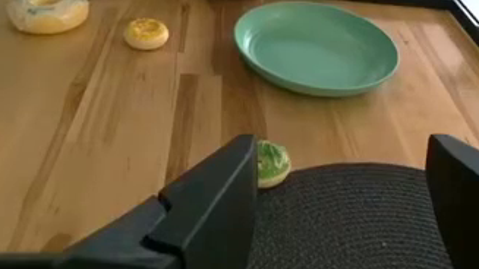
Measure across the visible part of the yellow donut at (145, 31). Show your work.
Actual size ≈ 4.7 cm
Edge pixels: (125, 33), (167, 33)
Size in the image = 167 - 125 = 42 px
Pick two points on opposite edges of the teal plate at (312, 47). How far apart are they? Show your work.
Actual size ≈ 19.3 cm
Edge pixels: (234, 38), (397, 61)
Size in the image = √((397 - 234)² + (61 - 38)²) = 165 px
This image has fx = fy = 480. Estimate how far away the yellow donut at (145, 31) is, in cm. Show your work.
Depth = focal length · actual size / size in the image = 480 · 4.7 / 42 = 53.7 cm
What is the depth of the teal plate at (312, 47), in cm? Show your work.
Depth = focal length · actual size / size in the image = 480 · 19.3 / 165 = 56.1 cm
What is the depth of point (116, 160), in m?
0.403
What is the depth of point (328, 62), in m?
0.585
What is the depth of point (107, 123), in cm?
43.8
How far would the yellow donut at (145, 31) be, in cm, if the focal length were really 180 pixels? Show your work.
Depth = focal length · actual size / size in the image = 180 · 4.7 / 42 = 20.1 cm
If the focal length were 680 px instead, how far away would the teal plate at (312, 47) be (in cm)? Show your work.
Depth = focal length · actual size / size in the image = 680 · 19.3 / 165 = 79.5 cm
